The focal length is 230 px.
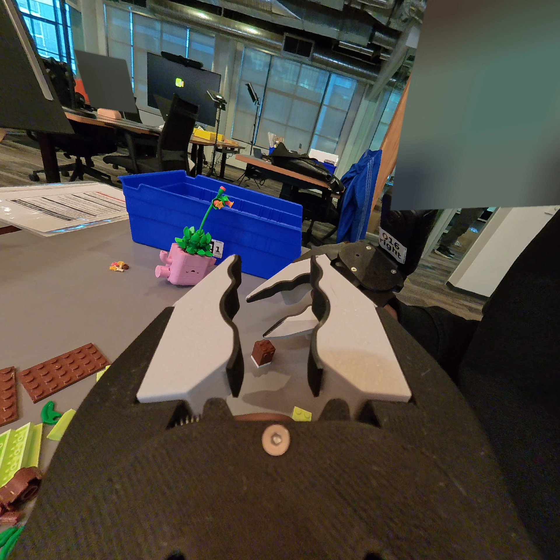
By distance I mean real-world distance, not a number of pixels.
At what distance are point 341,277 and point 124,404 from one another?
92mm

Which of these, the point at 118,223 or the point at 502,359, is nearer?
the point at 502,359

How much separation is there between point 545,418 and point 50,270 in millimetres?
509

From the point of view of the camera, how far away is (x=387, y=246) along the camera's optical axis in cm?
25.5

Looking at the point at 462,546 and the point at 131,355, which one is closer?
the point at 462,546

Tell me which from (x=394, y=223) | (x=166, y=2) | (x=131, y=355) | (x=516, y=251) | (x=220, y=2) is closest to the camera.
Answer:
(x=131, y=355)

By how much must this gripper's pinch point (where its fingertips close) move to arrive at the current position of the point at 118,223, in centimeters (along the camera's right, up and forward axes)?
(-30.5, 9.2, 29.0)

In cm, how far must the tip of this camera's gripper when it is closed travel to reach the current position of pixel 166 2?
763.0

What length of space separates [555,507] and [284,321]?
21.5 centimetres

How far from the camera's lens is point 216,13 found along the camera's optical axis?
4.77 meters

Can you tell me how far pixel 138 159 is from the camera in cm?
196.9

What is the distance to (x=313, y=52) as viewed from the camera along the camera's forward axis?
4942 millimetres

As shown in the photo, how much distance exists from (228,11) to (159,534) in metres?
7.28

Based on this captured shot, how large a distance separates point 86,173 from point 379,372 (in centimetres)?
319.3

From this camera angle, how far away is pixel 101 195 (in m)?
0.54

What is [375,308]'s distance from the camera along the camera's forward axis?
92 millimetres

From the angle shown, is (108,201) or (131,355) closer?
(131,355)

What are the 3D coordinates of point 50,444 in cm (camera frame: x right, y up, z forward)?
(-14.7, -10.5, 15.0)

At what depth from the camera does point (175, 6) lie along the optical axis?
475.5cm

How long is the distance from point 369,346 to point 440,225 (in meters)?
4.17

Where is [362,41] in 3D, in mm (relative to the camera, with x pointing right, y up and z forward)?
(1395, 4013, 3950)

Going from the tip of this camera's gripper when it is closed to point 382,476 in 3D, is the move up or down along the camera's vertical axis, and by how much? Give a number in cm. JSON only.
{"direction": "down", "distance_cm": 5.2}

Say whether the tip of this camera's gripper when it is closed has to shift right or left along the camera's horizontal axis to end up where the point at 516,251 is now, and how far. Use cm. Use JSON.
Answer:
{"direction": "right", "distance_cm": 242.1}

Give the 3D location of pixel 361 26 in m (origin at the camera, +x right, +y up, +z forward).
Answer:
(1.301, 4.054, 3.764)

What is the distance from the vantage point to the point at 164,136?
5.884 ft

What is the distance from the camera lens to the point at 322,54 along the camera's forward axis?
4.94 m

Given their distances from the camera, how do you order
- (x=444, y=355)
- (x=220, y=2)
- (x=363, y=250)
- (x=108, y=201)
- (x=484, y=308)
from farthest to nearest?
(x=220, y=2) → (x=108, y=201) → (x=444, y=355) → (x=484, y=308) → (x=363, y=250)
